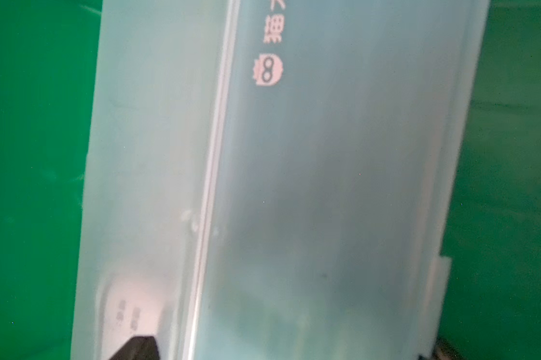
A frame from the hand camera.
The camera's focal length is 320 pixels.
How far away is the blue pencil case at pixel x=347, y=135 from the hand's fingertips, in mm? The gap is 64 mm.
